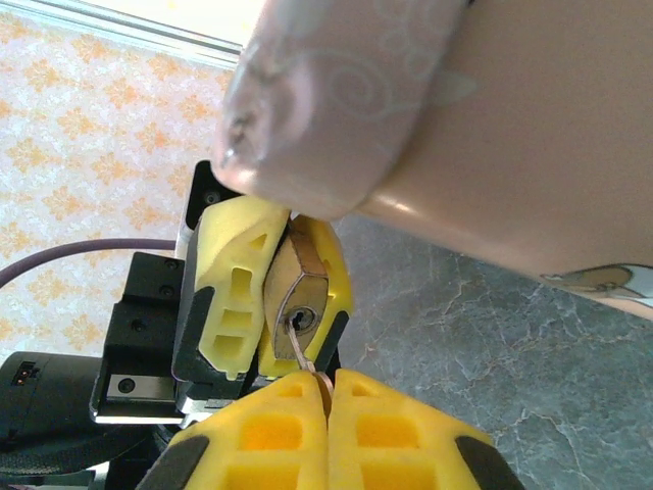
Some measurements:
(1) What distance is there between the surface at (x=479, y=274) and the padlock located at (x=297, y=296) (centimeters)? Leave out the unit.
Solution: 9
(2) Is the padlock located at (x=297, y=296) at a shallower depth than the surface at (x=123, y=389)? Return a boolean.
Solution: true
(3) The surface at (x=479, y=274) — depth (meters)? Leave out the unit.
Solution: 0.17
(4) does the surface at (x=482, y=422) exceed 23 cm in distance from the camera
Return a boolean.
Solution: false
